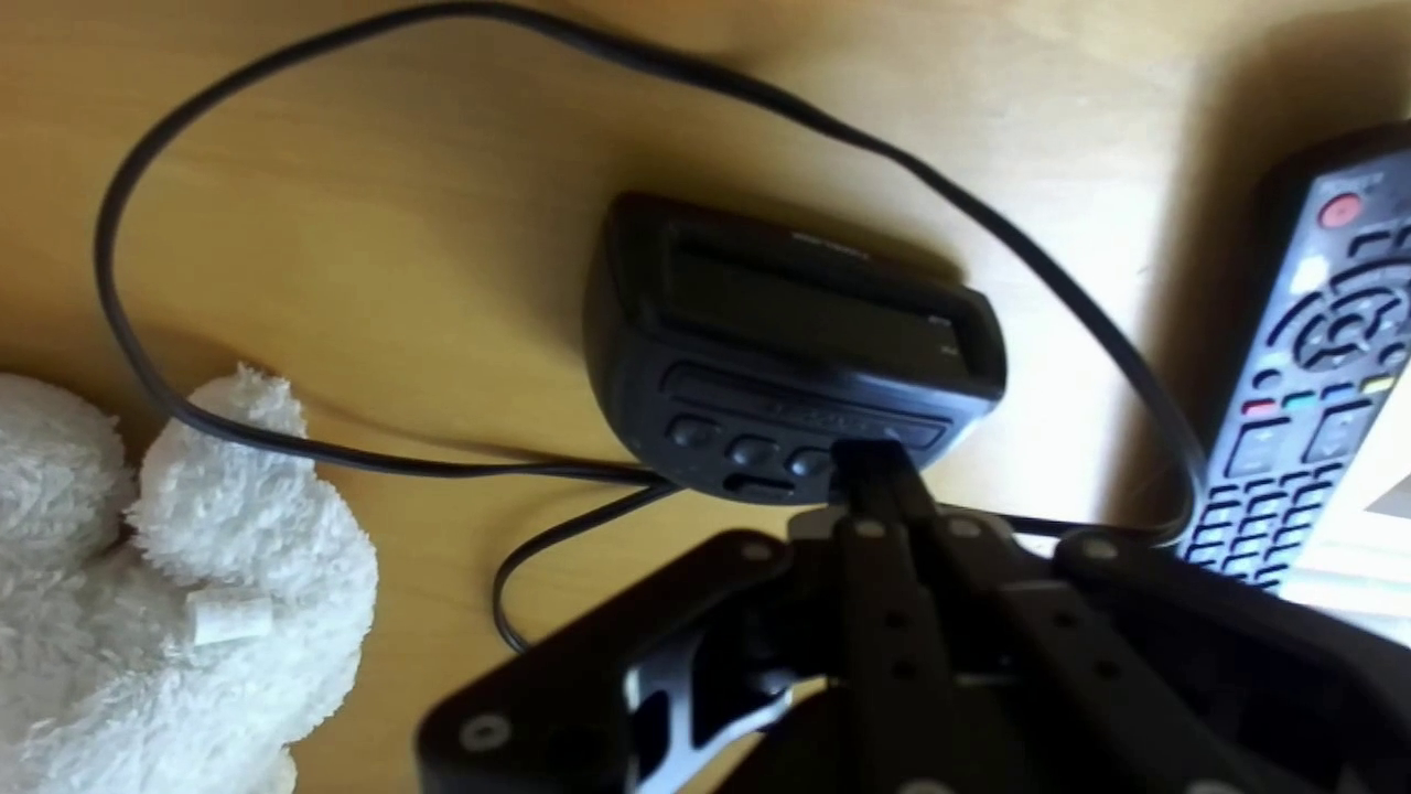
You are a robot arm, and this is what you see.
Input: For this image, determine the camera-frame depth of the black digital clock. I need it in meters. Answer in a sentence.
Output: From the look of it, the black digital clock is 0.163 m from the camera.
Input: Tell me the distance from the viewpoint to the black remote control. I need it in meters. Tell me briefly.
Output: The black remote control sits 0.204 m from the camera.
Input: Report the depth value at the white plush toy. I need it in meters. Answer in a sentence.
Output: Relative to the camera, the white plush toy sits at a depth of 0.175 m.
